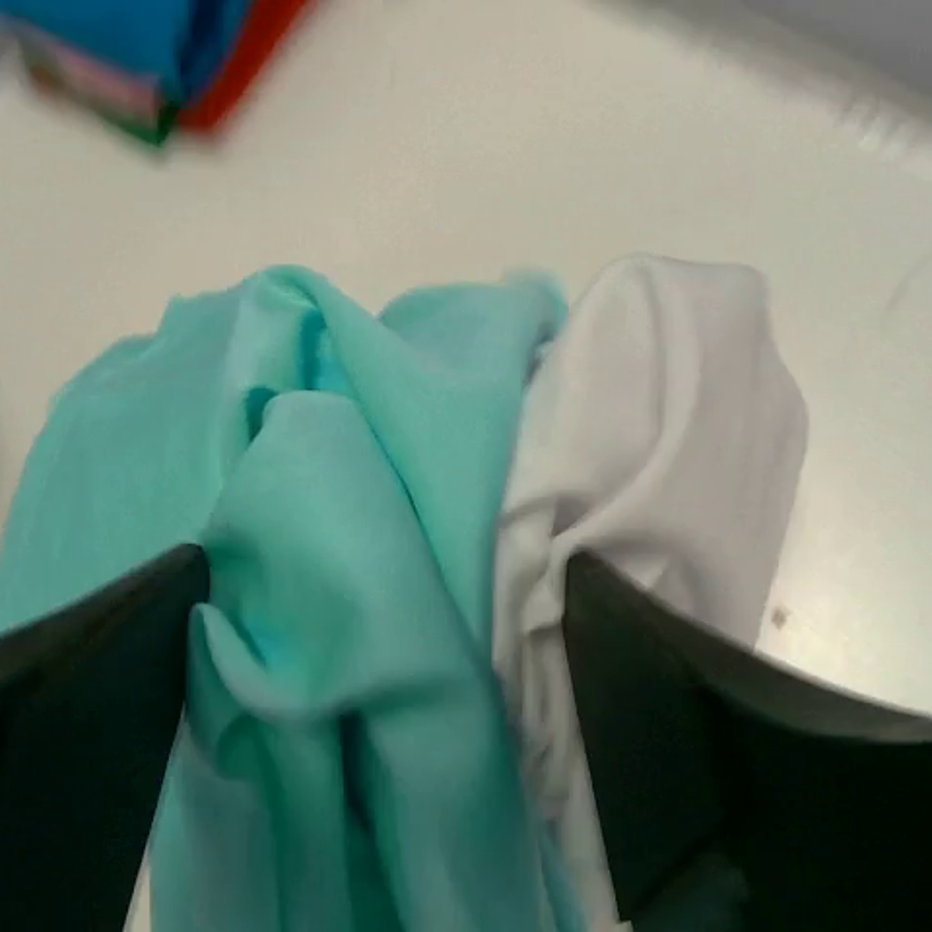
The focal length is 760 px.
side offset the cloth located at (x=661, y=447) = right 5 cm
